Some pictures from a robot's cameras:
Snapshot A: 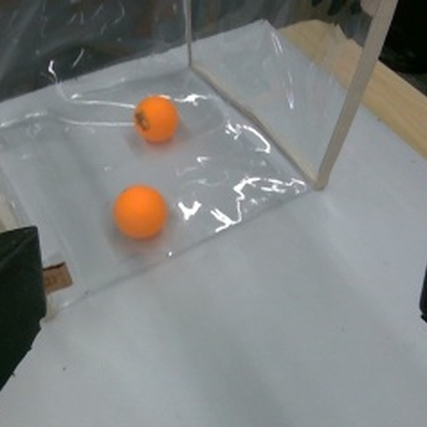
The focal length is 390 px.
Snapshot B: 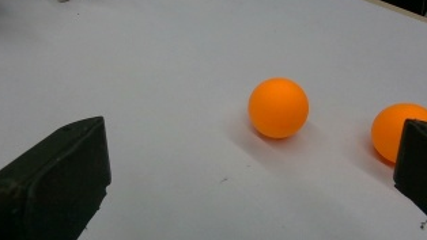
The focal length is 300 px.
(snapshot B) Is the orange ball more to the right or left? Right
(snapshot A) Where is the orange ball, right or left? Left
